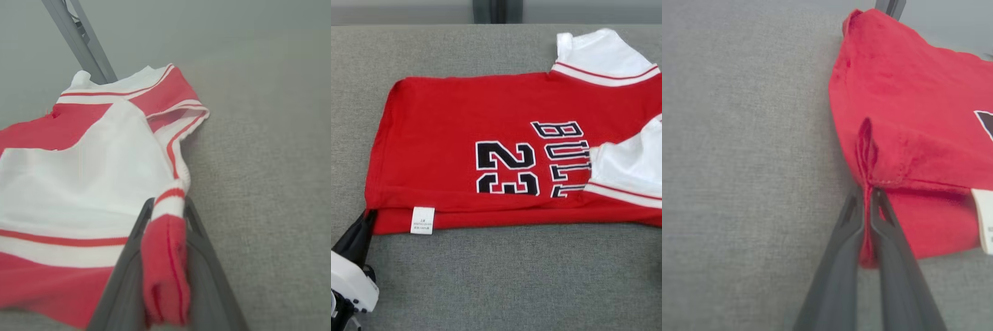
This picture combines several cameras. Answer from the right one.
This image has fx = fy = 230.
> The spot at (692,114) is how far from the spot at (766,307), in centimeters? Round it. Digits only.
12
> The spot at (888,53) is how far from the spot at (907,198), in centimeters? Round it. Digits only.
15
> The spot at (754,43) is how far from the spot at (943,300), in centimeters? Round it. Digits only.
23
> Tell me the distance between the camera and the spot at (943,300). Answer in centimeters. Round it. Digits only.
11
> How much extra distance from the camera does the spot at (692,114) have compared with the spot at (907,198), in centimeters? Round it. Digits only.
3
